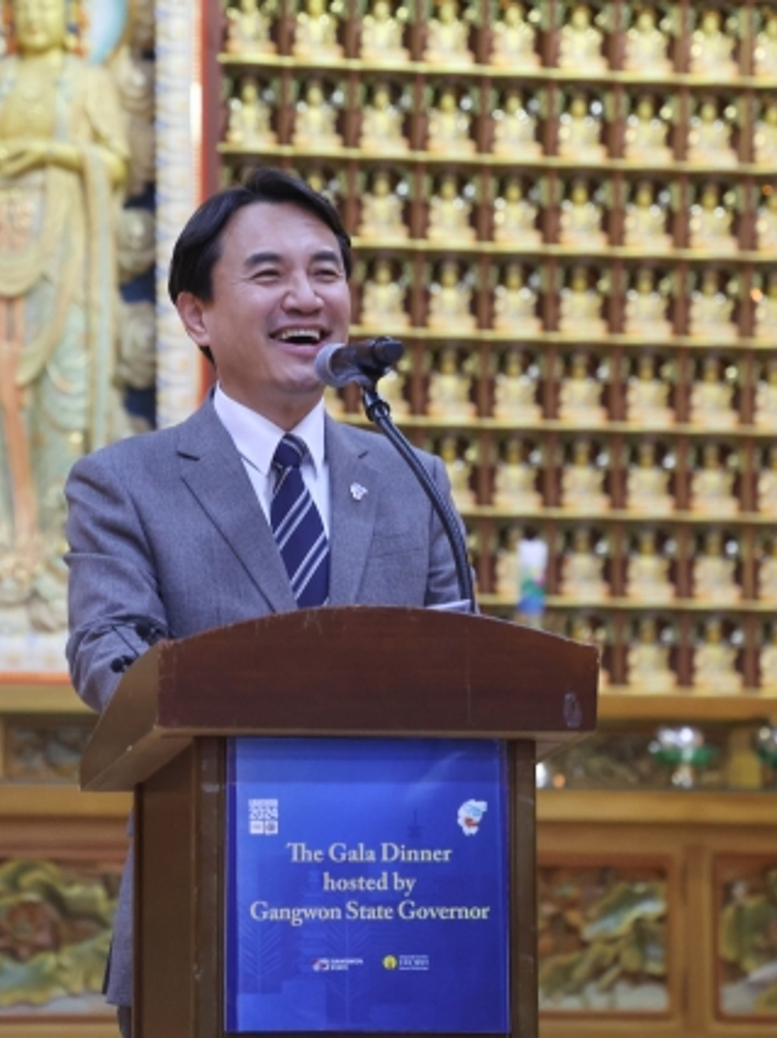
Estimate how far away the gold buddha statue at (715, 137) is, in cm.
1055.0
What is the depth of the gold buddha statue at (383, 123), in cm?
1029.8
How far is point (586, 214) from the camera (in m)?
10.449
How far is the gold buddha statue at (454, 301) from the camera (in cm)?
1030.5
